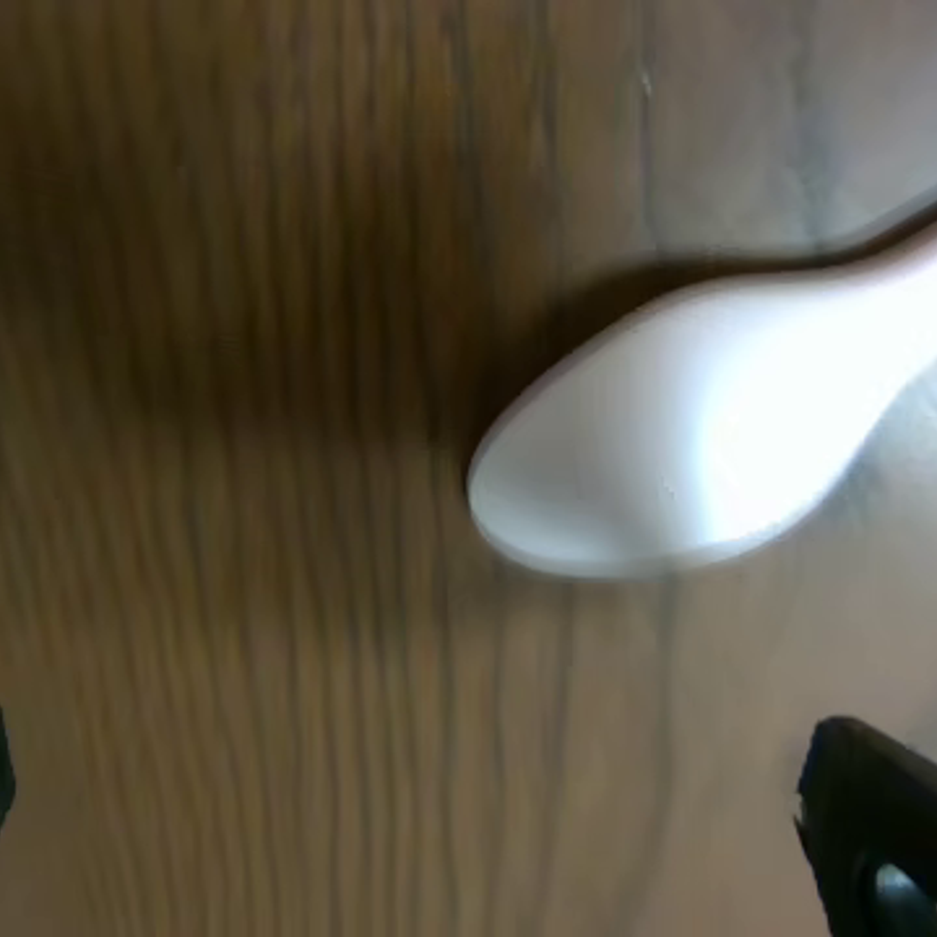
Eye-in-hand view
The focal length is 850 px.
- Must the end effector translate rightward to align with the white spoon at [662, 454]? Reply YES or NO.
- YES
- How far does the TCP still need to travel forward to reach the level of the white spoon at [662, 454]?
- 0.027 metres
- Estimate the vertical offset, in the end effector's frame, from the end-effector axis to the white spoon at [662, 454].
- 0.027 metres up
